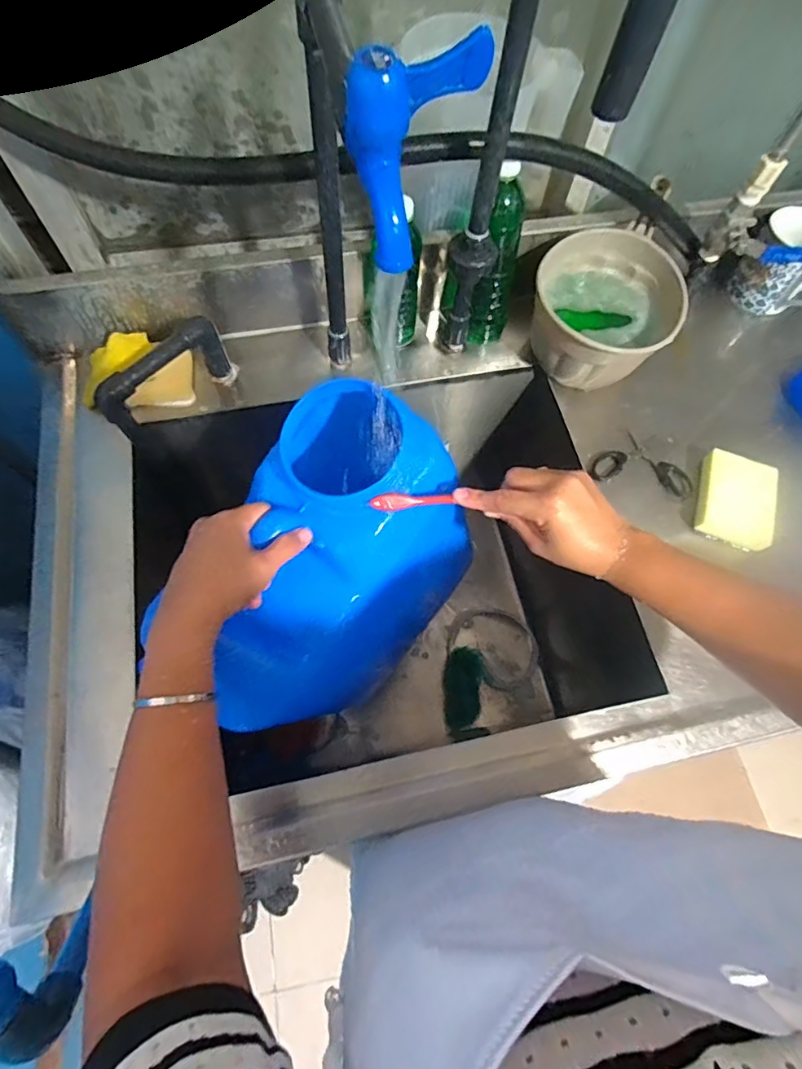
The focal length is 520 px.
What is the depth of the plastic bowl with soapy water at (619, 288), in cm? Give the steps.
Edges: (606, 227), (606, 387)
Actual span ≈ 19.8 cm
Span in the image = 387 - 227 = 160 px
Distance = focal length * actual span / span in the image = 520 * 19.8 / 160 = 64.3 cm
